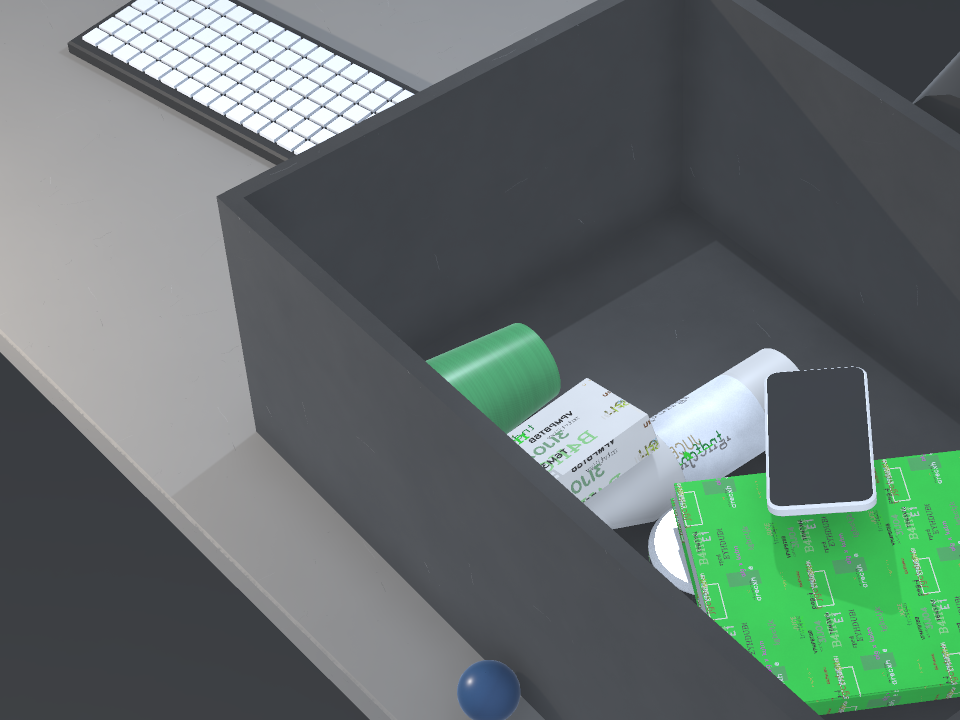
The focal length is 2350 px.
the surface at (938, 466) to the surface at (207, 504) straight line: 0.49 m
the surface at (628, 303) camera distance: 1.73 m
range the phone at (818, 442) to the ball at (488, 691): 0.27 m
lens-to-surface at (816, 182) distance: 1.65 m
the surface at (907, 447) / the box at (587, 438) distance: 0.24 m
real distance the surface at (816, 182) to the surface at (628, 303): 0.17 m
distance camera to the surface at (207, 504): 1.62 m
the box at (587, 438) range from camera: 1.52 m
